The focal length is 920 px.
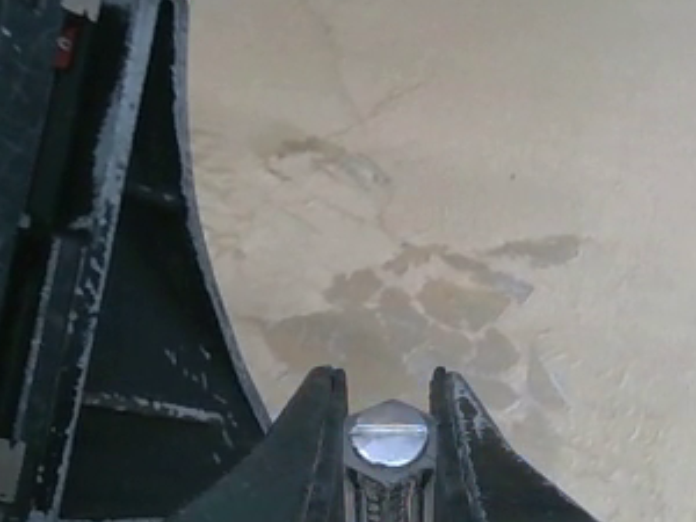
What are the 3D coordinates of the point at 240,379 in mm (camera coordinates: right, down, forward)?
(-23, 25, 195)

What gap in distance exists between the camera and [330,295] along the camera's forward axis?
308 millimetres

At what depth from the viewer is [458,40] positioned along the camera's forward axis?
38.9 cm

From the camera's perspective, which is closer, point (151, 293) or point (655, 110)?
point (151, 293)

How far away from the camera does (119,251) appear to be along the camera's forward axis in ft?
0.571

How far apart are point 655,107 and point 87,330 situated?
0.915ft

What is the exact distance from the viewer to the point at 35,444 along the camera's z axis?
146 mm

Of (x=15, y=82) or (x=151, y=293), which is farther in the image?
(x=151, y=293)

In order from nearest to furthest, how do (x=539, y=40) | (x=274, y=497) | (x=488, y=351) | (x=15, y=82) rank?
(x=274, y=497) < (x=15, y=82) < (x=488, y=351) < (x=539, y=40)

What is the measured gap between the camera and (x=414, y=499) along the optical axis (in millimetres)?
125

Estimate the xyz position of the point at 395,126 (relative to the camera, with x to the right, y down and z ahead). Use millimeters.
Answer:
(19, -52, 356)

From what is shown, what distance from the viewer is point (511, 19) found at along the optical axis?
397 mm

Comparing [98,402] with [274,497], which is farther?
[98,402]

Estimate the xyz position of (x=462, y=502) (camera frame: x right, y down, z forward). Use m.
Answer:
(0.011, 0.024, 0.090)

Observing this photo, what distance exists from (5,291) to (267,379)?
0.142 m

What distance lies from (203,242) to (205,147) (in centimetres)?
17.5

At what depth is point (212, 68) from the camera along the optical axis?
1.237 ft

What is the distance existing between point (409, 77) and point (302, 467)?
11.47 inches

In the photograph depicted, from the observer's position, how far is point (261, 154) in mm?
347

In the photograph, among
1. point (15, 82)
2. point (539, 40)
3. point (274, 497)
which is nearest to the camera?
point (274, 497)

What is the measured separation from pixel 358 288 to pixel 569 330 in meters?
0.072

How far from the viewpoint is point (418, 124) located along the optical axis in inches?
14.07

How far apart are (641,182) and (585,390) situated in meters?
0.096
